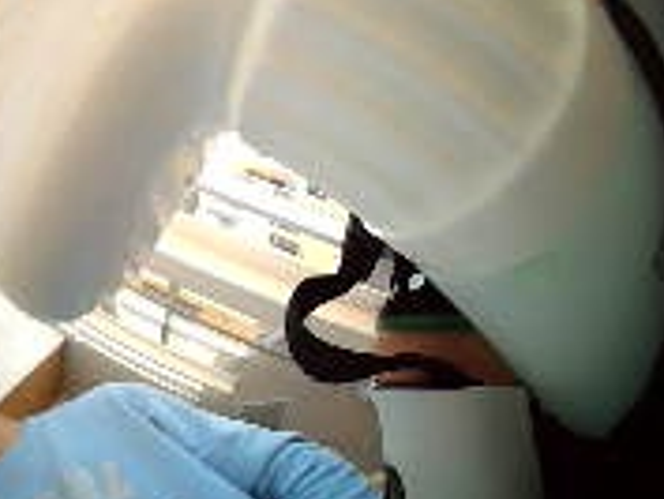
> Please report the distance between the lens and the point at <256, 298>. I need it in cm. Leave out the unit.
125.0
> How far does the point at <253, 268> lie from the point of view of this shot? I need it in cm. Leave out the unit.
136.1
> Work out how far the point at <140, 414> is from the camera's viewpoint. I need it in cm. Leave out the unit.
32.8
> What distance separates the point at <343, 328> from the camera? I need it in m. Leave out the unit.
1.308
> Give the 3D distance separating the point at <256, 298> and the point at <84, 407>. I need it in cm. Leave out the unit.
94.6
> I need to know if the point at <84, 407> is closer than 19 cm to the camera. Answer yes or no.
No
